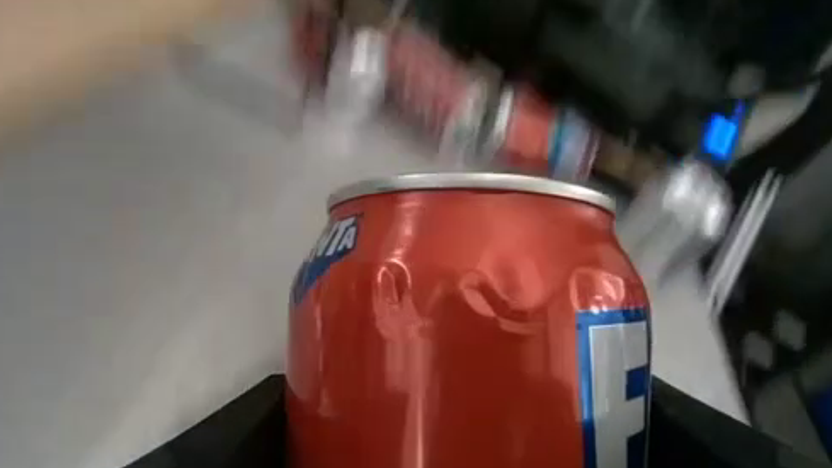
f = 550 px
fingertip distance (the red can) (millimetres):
37
